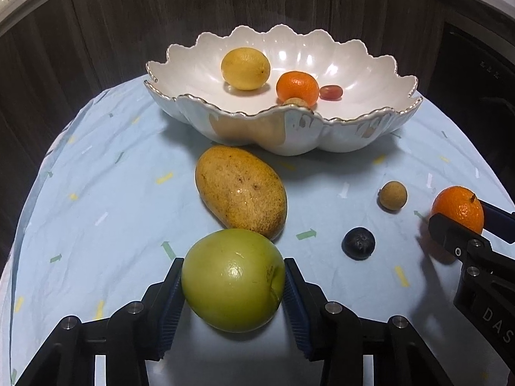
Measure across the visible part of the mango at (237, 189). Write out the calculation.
True size ≈ 6.0 cm
Endpoints: (195, 178), (287, 202)
Size in pixels = √((287 - 195)² + (202 - 178)²) = 95 px
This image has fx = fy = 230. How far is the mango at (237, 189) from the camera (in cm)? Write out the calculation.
Distance = focal length · true size / size in pixels = 230 · 6.0 / 95 = 14.5 cm
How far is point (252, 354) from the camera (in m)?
0.102
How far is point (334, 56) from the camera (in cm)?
25.6
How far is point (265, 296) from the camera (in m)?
0.082
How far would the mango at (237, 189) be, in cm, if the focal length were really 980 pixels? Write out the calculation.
Distance = focal length · true size / size in pixels = 980 · 6.0 / 95 = 61.9 cm
